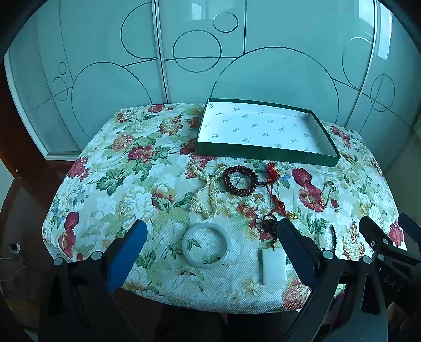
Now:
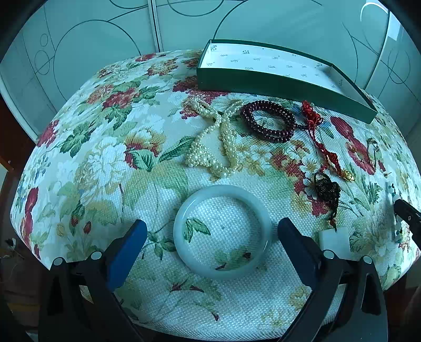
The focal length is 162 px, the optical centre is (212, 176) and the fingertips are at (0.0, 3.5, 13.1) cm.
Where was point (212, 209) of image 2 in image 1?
[202, 234]
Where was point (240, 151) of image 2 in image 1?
[219, 202]
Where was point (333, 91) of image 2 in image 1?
[297, 150]
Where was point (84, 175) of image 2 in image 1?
[123, 210]
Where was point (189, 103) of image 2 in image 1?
[190, 166]
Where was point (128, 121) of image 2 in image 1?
[150, 176]
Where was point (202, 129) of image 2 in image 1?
[198, 188]
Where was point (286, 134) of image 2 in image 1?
[249, 191]
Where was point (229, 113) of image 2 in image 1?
[215, 176]
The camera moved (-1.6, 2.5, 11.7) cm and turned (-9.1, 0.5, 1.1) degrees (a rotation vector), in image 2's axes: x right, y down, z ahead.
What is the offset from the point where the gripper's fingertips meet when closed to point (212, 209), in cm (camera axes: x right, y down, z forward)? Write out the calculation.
Same point in image 1: (202, 234)
Lens distortion: too large to triangulate
Estimated depth ≈ 12.1 cm
Right of the camera = (x - centre x) · depth / focal length = (212 - 212) · 12.1 / 162 = 0.0 cm
Down from the camera = (y - centre y) · depth / focal length = (209 - 176) · 12.1 / 162 = 2.5 cm
Offset = (right, down, depth) - fingertips = (0.0, 2.5, 12.1) - (0.0, 3.5, 13.1) = (0.0, -1.0, -1.0) cm
If I closed now, would that point be between the fingertips? maybe
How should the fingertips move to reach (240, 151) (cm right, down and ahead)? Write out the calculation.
Same point in image 1: (219, 202)
Lens distortion: too large to triangulate
Estimated depth ≈ 14.9 cm
Right of the camera = (x - centre x) · depth / focal length = (240 - 212) · 14.9 / 162 = 2.6 cm
Down from the camera = (y - centre y) · depth / focal length = (151 - 176) · 14.9 / 162 = -2.3 cm
Offset = (right, down, depth) - fingertips = (2.6, -2.3, 14.9) - (0.0, 3.5, 13.1) = (2.6, -5.8, 1.8) cm
If I closed now, would that point be between the fingertips? no
